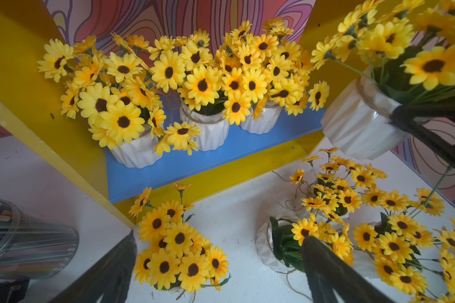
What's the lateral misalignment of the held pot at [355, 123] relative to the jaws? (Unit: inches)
From here, 6.5 in right.
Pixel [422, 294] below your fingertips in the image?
Yes.
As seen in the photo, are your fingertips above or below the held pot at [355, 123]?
The fingertips appear below the held pot at [355, 123] in the photo.
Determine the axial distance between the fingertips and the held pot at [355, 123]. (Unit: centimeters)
13.2 cm from the fingertips.
